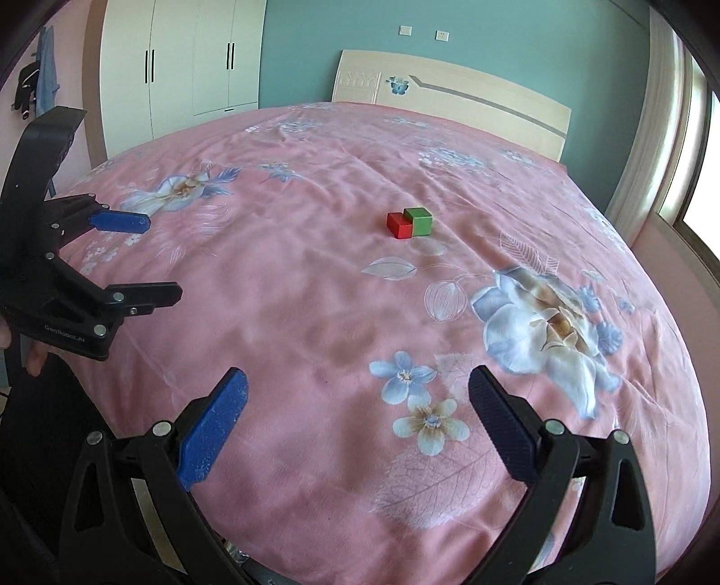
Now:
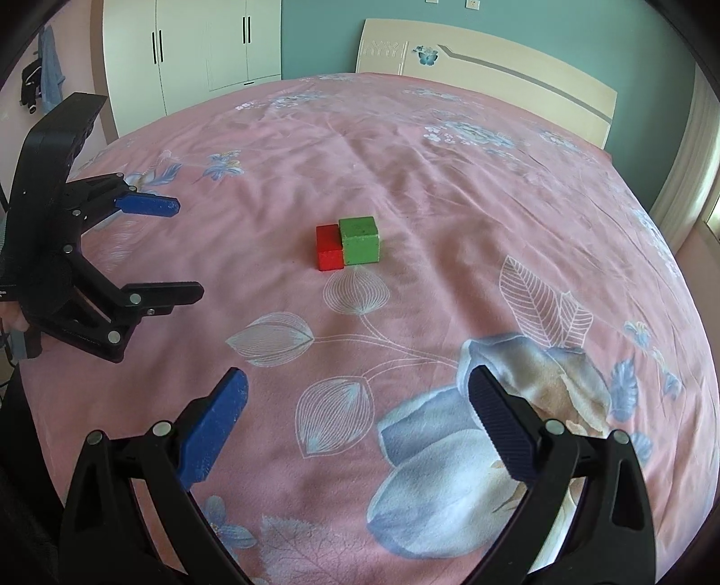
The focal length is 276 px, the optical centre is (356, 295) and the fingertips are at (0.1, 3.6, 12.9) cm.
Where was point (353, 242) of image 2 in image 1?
[418, 220]
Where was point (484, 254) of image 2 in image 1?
[487, 231]
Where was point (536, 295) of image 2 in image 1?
[523, 250]
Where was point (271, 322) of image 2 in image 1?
[385, 262]
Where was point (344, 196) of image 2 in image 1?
[391, 198]
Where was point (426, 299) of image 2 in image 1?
[466, 250]
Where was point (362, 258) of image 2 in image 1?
[421, 231]
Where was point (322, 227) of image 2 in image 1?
[392, 214]
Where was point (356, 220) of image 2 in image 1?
[414, 209]
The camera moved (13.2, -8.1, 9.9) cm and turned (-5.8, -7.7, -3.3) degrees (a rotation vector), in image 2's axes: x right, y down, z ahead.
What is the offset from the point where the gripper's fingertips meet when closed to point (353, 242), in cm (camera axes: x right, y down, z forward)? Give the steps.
Match in image 1: (418, 220)
Lens distortion: small
Without the rotation = (418, 220) rotated by (5.8, 7.7, 3.3) degrees = (467, 190)
Shift in x = 467 - 353 = 114 px
Pixels from centre = 467 - 356 = 111 px
Depth = (focal length · move right - pixels from centre · move ahead) / shift = (276 · 13.2 - 111 · 9.9) / 114 = (3643.2 - 1098.9) / 114 = 2544.3 / 114 = 22.3 cm
Right of the camera = (x - centre x) · depth / focal length = (353 - 356) · 22.3 / 276 = -0.2 cm
Down from the camera = (y - centre y) · depth / focal length = (242 - 295) · 22.3 / 276 = -4.3 cm
Offset = (right, down, depth) - fingertips = (-0.2, -4.3, 22.3) - (0.1, 3.6, 12.9) = (-0.3, -7.9, 9.4) cm
Between the fingers? no
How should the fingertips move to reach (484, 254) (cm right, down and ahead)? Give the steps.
Match in image 1: (487, 231)
Lens distortion: too large to triangulate
Depth ≈ 23.3 cm
Right of the camera ≈ 11.7 cm
Down from the camera ≈ -3.8 cm
Offset = (right, down, depth) - fingertips = (11.7, -3.8, 23.3) - (0.1, 3.6, 12.9) = (11.6, -7.4, 10.4) cm
Between the fingers? no
